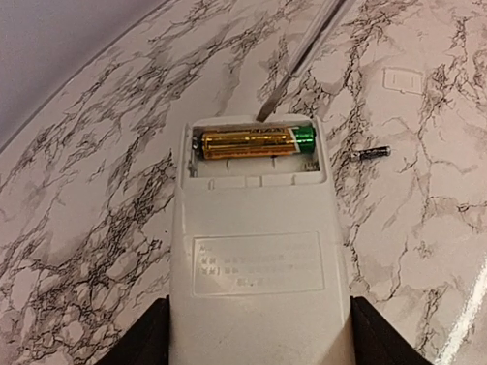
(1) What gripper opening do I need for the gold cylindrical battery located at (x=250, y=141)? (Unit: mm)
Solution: 11
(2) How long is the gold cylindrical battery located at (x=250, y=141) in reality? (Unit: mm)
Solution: 43
